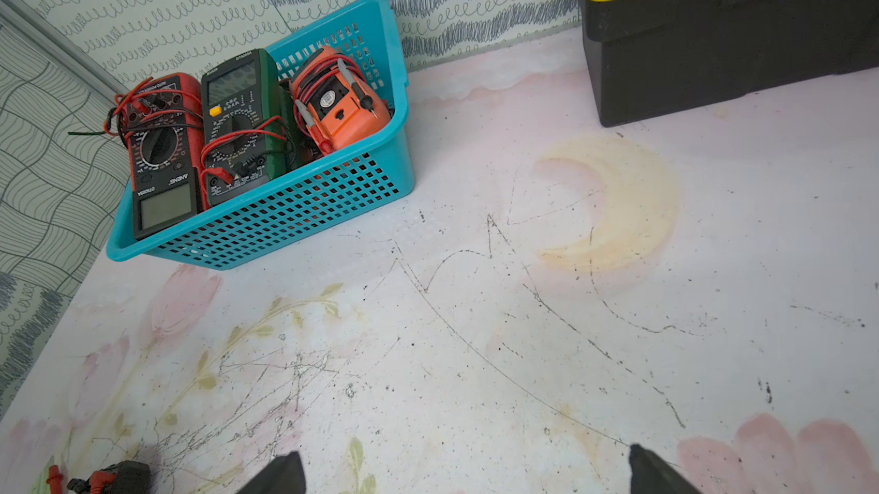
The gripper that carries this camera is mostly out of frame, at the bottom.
Identify whether the turquoise basket seen at (x=288, y=212) is left or right of the gripper in the image. -> Left.
How far forward until the jaws are level with the turquoise basket seen at (x=288, y=212)? -> 29.9 centimeters.
